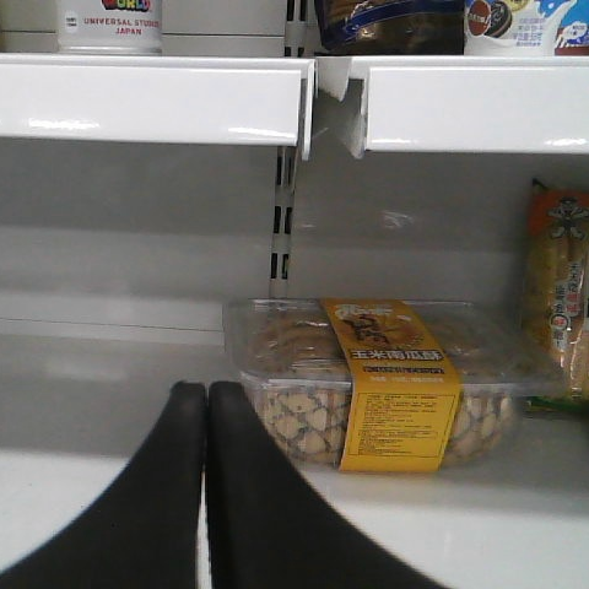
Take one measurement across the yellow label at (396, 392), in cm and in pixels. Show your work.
Physical size ≈ 14.5 cm
Edges: (387, 301), (404, 470)
Size in the image = √((404 - 387)² + (470 - 301)²) = 170 px
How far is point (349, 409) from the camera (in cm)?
42.8
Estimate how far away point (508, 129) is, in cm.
20.1
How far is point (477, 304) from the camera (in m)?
0.554
